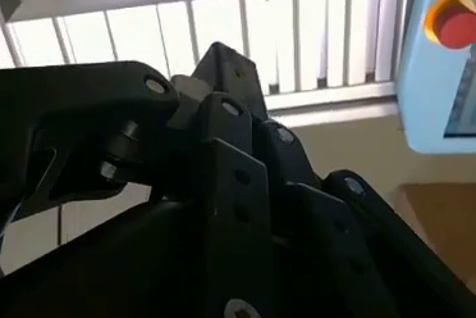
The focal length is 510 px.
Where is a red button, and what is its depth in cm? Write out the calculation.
Pixel: (458, 26)
Edges: (440, 43), (473, 11)
Size in the image = √((473 - 440)² + (43 - 11)²) = 46 px
Real size ≈ 2.9 cm
Distance from the camera = focal length × real size / size in the image = 510 × 2.9 / 46 = 32.2 cm
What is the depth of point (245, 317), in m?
0.064
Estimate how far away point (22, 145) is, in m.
0.079
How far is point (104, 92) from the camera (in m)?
0.100
